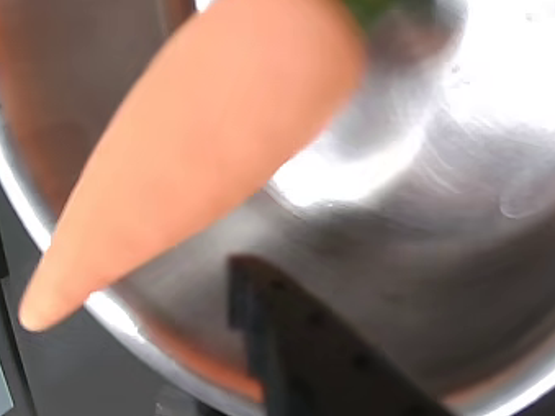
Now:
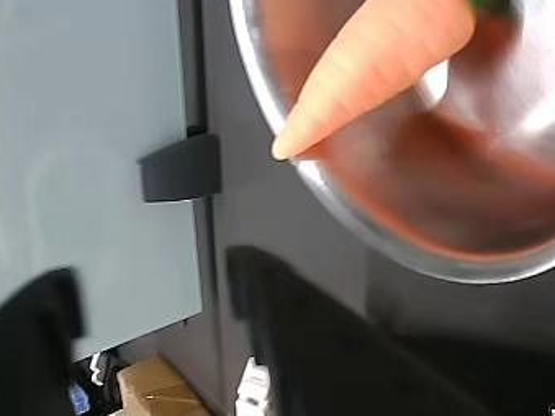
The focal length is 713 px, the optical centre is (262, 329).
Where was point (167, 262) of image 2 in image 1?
out of view
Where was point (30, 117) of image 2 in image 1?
out of view
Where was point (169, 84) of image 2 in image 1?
out of view
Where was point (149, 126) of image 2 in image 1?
out of view
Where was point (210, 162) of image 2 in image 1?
out of view
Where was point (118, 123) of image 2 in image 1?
out of view
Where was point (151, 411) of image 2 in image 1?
out of view
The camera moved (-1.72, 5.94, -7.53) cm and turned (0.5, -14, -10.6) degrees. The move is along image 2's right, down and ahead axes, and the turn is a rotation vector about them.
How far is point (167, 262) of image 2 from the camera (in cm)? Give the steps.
Same point in image 1: out of view, so can't triangulate
Depth ≈ 62.4 cm
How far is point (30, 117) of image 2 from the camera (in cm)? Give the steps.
Same point in image 1: out of view, so can't triangulate
Depth ≈ 49.3 cm
